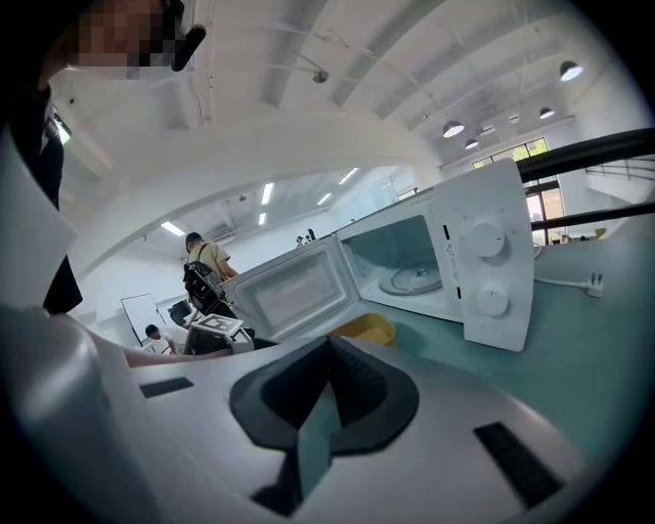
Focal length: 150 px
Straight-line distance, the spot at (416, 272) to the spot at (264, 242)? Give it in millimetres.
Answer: 4931 millimetres
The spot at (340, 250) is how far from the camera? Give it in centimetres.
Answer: 47.1 centimetres
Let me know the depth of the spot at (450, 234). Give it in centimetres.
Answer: 16.3 centimetres
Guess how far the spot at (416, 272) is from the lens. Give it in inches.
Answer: 16.7 inches
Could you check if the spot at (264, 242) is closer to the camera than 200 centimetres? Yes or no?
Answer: No
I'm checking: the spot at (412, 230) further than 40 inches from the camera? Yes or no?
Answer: No
